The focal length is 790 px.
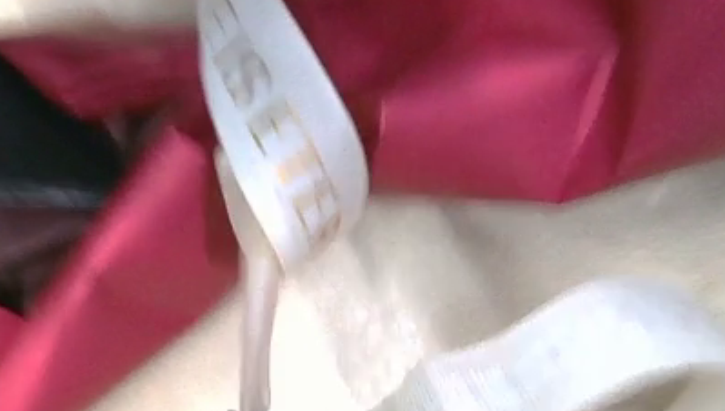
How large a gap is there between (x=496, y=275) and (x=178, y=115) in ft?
0.267

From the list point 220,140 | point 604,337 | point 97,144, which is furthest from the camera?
point 97,144

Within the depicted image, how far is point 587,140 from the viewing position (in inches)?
5.68

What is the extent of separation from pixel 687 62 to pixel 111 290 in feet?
0.411

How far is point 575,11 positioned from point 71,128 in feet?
0.377

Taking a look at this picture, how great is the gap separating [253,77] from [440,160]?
0.038 m

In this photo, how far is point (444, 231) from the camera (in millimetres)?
193

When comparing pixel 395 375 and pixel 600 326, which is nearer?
pixel 600 326

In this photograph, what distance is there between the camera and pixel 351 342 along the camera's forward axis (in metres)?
0.203

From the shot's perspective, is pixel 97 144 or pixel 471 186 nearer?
pixel 471 186

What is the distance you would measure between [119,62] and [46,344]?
0.227 ft

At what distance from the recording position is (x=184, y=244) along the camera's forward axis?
17.7cm

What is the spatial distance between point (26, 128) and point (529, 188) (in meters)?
0.109

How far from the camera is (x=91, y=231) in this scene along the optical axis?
0.590 ft

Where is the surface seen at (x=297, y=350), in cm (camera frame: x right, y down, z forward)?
(-1.8, 3.9, 20.9)

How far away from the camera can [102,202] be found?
0.183m

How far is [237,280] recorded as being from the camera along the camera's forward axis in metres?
0.201

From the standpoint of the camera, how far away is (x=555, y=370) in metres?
0.137

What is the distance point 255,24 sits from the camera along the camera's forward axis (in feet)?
0.495

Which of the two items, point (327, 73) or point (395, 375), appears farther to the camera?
point (395, 375)

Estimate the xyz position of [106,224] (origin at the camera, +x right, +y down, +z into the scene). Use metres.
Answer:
(-0.059, 0.004, 0.175)

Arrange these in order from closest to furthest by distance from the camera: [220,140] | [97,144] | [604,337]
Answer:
1. [604,337]
2. [220,140]
3. [97,144]

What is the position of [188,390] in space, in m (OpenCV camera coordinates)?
(-0.051, 0.054, 0.224)
